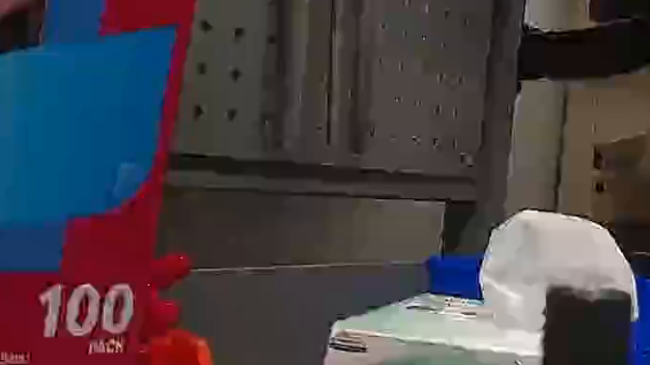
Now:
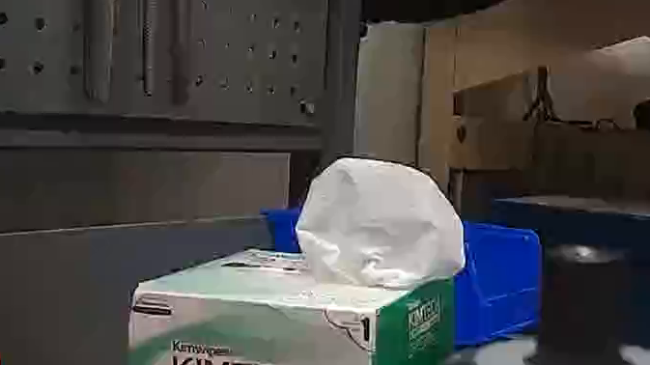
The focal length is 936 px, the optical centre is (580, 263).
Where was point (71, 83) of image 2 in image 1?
[262, 130]
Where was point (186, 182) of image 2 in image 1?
[352, 227]
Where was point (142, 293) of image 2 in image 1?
[339, 330]
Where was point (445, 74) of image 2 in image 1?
[585, 130]
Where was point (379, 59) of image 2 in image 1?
[529, 114]
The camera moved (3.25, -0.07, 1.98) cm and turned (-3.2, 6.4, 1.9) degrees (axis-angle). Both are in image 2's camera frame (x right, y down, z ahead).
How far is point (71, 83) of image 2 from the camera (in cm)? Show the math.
Same point in image 1: (262, 130)
Lens distortion: too large to triangulate
Estimated depth ≈ 53.7 cm
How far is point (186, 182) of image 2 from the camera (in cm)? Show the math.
Same point in image 1: (352, 227)
Lens distortion: too large to triangulate
Estimated depth ≈ 69.0 cm
